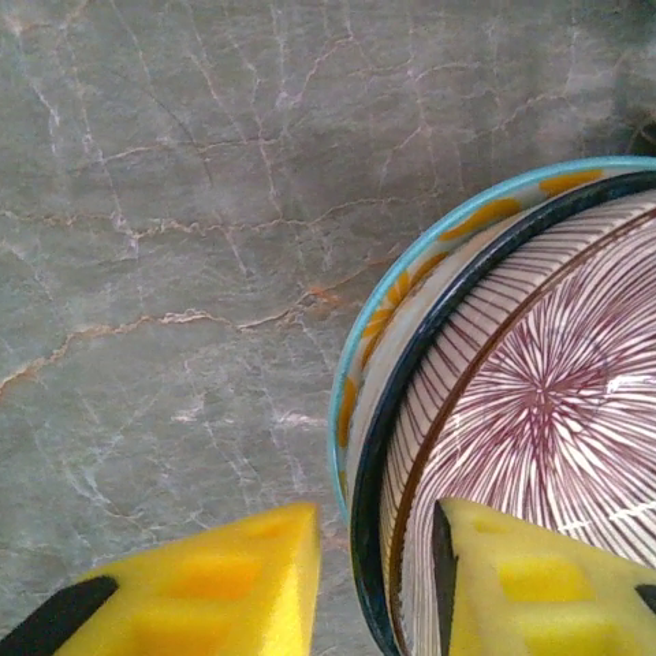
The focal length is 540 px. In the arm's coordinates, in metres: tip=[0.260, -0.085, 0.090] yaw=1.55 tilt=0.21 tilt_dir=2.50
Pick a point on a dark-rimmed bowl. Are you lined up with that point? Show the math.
Dark-rimmed bowl: pixel (369, 520)
Where the gripper would land: (370, 519)
Error right in the picture ~ 0.000 m
Error up in the picture ~ 0.000 m
Picture right, in the arm's axes = (cos(yaw), sin(yaw)) = (cos(1.55), sin(1.55)) = (0.021, 1.000)
Picture up, in the arm's axes = (-sin(yaw), cos(yaw)) = (-1.000, 0.021)
Move = error right * picture right + error up * picture up = 0.000 * (0.021, 1.000) + 0.000 * (-1.000, 0.021) = (0.000, 0.000) m
New position = tip + move = (0.260, -0.085) + (0.000, 0.000) = (0.260, -0.085) m
Length of the move = sqrt(0.000**2 + 0.000**2) = 0.000 m
Lined up (within 0.02 m)? 0.000 < 0.02, so yes
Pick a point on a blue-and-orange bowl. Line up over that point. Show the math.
Blue-and-orange bowl: pixel (392, 301)
Where the gripper would land: (370, 519)
Error right in the picture ~ 0.007 m
Error up in the picture ~ 0.034 m
Picture right, in the arm's axes = (cos(yaw), sin(yaw)) = (cos(1.55), sin(1.55)) = (0.021, 1.000)
Picture up, in the arm's axes = (-sin(yaw), cos(yaw)) = (-1.000, 0.021)
Move = error right * picture right + error up * picture up = 0.007 * (0.021, 1.000) + 0.034 * (-1.000, 0.021) = (-0.034, 0.008) m
New position = tip + move = (0.260, -0.085) + (-0.034, 0.008) = (0.226, -0.077) m
Length of the move = sqrt((-0.034)**2 + 0.008**2) = 0.035 m
Lined up to begin with (within 0.02 m)? 0.035 >= 0.02, so no
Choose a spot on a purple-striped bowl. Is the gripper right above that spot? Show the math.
Purple-striped bowl: pixel (591, 410)
Where the gripper would land: (370, 519)
Error right in the picture ~ 0.063 m
Error up in the picture ~ -0.003 m
Picture right, in the arm's axes = (cos(yaw), sin(yaw)) = (cos(1.55), sin(1.55)) = (0.021, 1.000)
Picture up, in the arm's axes = (-sin(yaw), cos(yaw)) = (-1.000, 0.021)
Move = error right * picture right + error up * picture up = 0.063 * (0.021, 1.000) + (-0.003) * (-1.000, 0.021) = (0.004, 0.063) m
New position = tip + move = (0.260, -0.085) + (0.004, 0.063) = (0.264, -0.022) m
Length of the move = sqrt(0.004**2 + 0.063**2) = 0.063 m
Lined up (within 0.02 m)? 0.063 >= 0.02, so no
